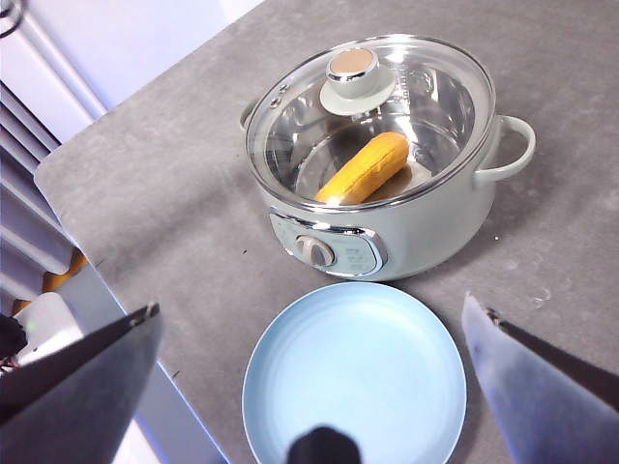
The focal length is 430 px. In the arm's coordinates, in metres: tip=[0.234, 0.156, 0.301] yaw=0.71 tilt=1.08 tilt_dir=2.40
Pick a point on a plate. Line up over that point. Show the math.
Plate: pixel (355, 360)
Going straight down, the gripper lands: below the image
Offset right in the image ~ -0.020 m
Offset up in the image ~ 0.107 m
Image right, in the arm's axes = (cos(yaw), sin(yaw)) = (cos(0.71), sin(0.71)) = (0.758, 0.652)
Image up, in the arm's axes = (-sin(yaw), cos(yaw)) = (-0.652, 0.758)
Move = offset right * image right + offset up * image up = -0.020 * (0.758, 0.652) + 0.107 * (-0.652, 0.758) = (-0.085, 0.068) m
New position = tip + move = (0.234, 0.156) + (-0.085, 0.068) = (0.149, 0.224) m
Length of the move = sqrt((-0.085)**2 + 0.068**2) = 0.109 m
Lined up to begin with (within 0.02 m)? 0.109 >= 0.02, so no
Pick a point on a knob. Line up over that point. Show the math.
Knob: pixel (316, 253)
Going straight down, the gripper lands: below the image
Offset right in the image ~ -0.042 m
Offset up in the image ~ 0.176 m
Image right, in the arm's axes = (cos(yaw), sin(yaw)) = (cos(0.71), sin(0.71)) = (0.758, 0.652)
Image up, in the arm's axes = (-sin(yaw), cos(yaw)) = (-0.652, 0.758)
Move = offset right * image right + offset up * image up = -0.042 * (0.758, 0.652) + 0.176 * (-0.652, 0.758) = (-0.147, 0.106) m
New position = tip + move = (0.234, 0.156) + (-0.147, 0.106) = (0.087, 0.262) m
Length of the move = sqrt((-0.147)**2 + 0.106**2) = 0.181 m
Lined up to begin with (within 0.02 m)? 0.181 >= 0.02, so no
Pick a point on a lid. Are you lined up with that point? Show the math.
Lid: pixel (418, 87)
Going straight down, the gripper lands: below the image
Offset right in the image ~ 0.076 m
Offset up in the image ~ 0.355 m
Image right, in the arm's axes = (cos(yaw), sin(yaw)) = (cos(0.71), sin(0.71)) = (0.758, 0.652)
Image up, in the arm's axes = (-sin(yaw), cos(yaw)) = (-0.652, 0.758)
Move = offset right * image right + offset up * image up = 0.076 * (0.758, 0.652) + 0.355 * (-0.652, 0.758) = (-0.174, 0.319) m
New position = tip + move = (0.234, 0.156) + (-0.174, 0.319) = (0.060, 0.475) m
Length of the move = sqrt((-0.174)**2 + 0.319**2) = 0.363 m
Lined up (within 0.02 m)? 0.363 >= 0.02, so no
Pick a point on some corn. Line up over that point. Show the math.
Corn: pixel (381, 159)
Going straight down, the gripper lands: below the image
Offset right in the image ~ 0.028 m
Offset up in the image ~ 0.284 m
Image right, in the arm's axes = (cos(yaw), sin(yaw)) = (cos(0.71), sin(0.71)) = (0.758, 0.652)
Image up, in the arm's axes = (-sin(yaw), cos(yaw)) = (-0.652, 0.758)
Move = offset right * image right + offset up * image up = 0.028 * (0.758, 0.652) + 0.284 * (-0.652, 0.758) = (-0.164, 0.234) m
New position = tip + move = (0.234, 0.156) + (-0.164, 0.234) = (0.070, 0.390) m
Length of the move = sqrt((-0.164)**2 + 0.234**2) = 0.286 m
Lined up to begin with (within 0.02 m)? 0.286 >= 0.02, so no
